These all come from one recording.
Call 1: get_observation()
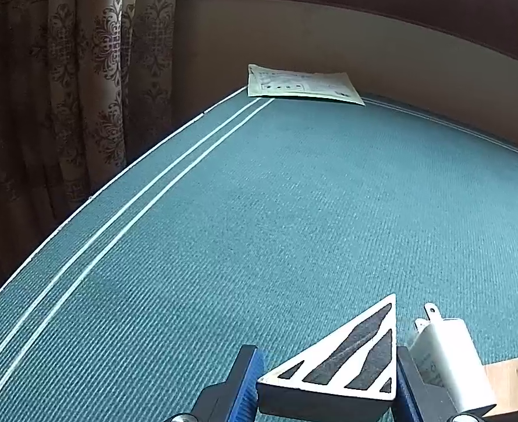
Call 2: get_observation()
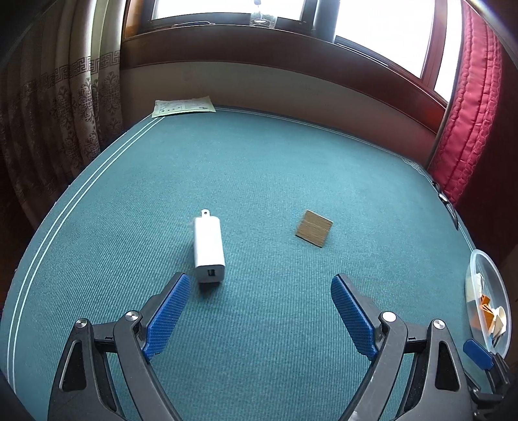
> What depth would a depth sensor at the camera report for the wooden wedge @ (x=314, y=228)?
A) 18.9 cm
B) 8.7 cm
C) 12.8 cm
A
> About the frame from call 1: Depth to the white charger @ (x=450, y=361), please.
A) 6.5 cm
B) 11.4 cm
B
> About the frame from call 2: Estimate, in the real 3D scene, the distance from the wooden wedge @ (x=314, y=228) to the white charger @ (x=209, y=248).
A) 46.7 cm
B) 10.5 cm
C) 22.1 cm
B
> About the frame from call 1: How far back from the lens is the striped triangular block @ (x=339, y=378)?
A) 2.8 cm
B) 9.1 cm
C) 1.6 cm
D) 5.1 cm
B
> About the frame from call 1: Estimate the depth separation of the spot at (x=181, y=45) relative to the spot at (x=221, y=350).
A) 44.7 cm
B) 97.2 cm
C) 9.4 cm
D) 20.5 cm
A
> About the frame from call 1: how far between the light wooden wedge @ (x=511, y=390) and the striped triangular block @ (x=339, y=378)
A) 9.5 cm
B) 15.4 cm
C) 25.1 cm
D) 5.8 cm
A
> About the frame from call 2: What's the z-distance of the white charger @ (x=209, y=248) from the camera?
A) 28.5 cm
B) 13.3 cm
B
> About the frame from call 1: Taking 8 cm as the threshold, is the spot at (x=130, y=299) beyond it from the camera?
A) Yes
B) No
A
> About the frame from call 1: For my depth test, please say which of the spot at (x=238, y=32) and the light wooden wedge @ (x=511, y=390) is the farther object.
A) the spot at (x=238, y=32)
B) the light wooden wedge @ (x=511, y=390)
A
